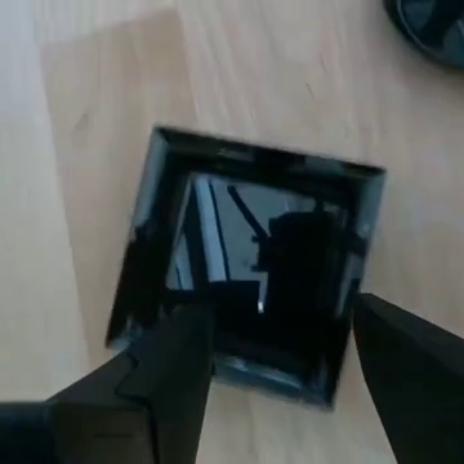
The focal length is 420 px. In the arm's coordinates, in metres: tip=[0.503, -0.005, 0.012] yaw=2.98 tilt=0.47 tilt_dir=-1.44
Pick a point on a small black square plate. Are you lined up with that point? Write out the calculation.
Small black square plate: at (250, 251)
Where the gripper would land: (280, 307)
Gap right in the picture ≈ -0.009 m
Gap up in the picture ≈ 0.016 m
Picture right, in the arm's axes = (cos(yaw), sin(yaw)) = (cos(2.98), sin(2.98)) = (-0.987, 0.161)
Picture up, in the arm's axes = (-sin(yaw), cos(yaw)) = (-0.161, -0.987)
Move = gap right × picture right + gap up × picture up = -0.009 × (-0.987, 0.161) + 0.016 × (-0.161, -0.987) = (0.006, -0.017) m
Goal = tip + move = (0.503, -0.005) + (0.006, -0.017) = (0.509, -0.022) m
Distance to move = √(0.006² + (-0.017)²) = 0.018 m
Lined up (within 0.02 m)? 0.018 < 0.02, so yes
